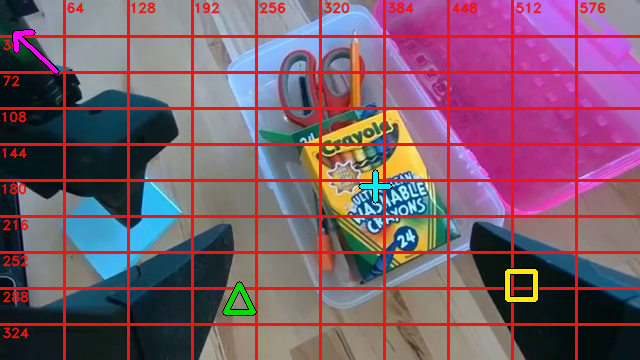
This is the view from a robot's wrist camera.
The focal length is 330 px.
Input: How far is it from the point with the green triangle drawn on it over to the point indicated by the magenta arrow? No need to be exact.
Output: 20 cm.
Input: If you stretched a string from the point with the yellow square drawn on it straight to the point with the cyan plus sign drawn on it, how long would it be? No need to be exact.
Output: 13 cm.
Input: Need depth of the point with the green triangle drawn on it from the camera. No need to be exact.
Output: 25 cm.
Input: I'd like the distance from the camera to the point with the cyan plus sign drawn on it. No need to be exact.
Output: 21 cm.
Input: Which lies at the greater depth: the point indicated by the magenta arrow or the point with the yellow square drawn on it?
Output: The point indicated by the magenta arrow.
